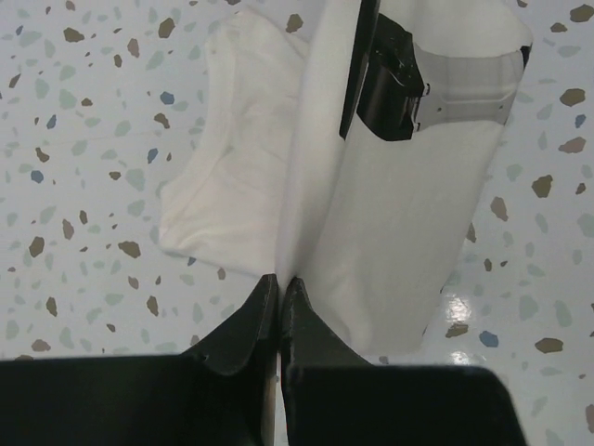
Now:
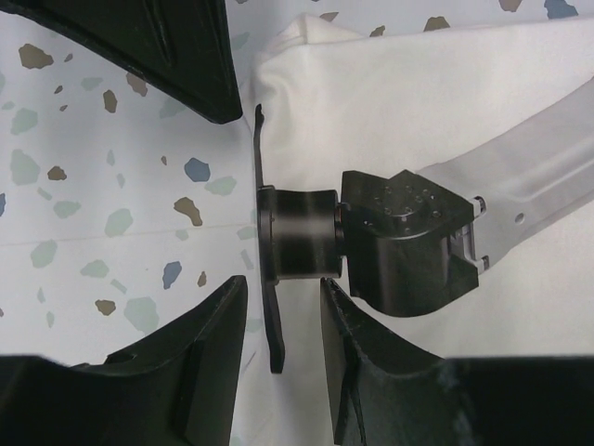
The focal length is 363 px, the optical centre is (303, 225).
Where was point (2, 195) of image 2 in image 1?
[53, 115]
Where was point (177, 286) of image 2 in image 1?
[155, 161]
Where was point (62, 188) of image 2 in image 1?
[90, 110]
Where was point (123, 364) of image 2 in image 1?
on the gripper
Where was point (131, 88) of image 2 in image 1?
[130, 53]
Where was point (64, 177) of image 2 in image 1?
[91, 104]
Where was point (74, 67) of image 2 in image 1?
[97, 41]
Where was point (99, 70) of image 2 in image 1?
[111, 43]
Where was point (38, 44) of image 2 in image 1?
[75, 28]
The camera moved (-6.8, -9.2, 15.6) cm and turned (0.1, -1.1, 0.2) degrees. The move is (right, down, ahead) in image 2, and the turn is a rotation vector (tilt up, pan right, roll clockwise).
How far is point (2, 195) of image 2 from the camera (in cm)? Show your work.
Match in image 1: (53, 115)
Lens distortion: small
Without the rotation = (53, 115) rotated by (-0.1, 1.1, -0.2) degrees = (63, 118)
Shift in y = 118 - 195 = -77 px
Pixels from centre = 118 - 225 = -107 px
Depth = (focal length · move down - pixels from centre · move ahead) / shift = (363 · (-9.2) - (-107) · 15.6) / (-77) = (-3339.6 - (-1669.2)) / (-77) = -1670.4 / (-77) = 21.7 cm
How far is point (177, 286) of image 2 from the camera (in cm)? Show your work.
Match in image 1: (155, 161)
Lens distortion: small
Without the rotation = (155, 161) rotated by (-0.1, 1.1, -0.2) degrees = (163, 163)
Shift in y = 163 - 286 = -123 px
Pixels from centre = 163 - 225 = -62 px
Depth = (focal length · move down - pixels from centre · move ahead) / shift = (363 · (-9.2) - (-62) · 15.6) / (-123) = (-3339.6 - (-967.2)) / (-123) = -2372.4 / (-123) = 19.3 cm
